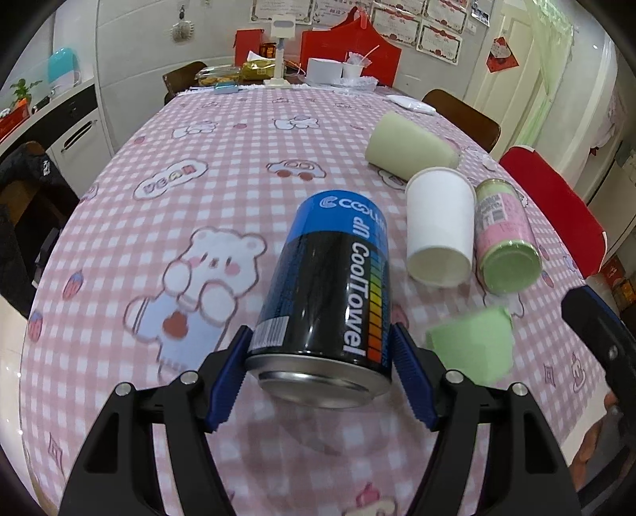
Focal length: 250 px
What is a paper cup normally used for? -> Holding drinks
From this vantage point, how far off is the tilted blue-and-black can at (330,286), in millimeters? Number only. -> 98
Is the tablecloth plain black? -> No, it has a pink and white checked pattern with cartoon pictures.
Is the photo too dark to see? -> No, the scene is brightly lit and easy to see.
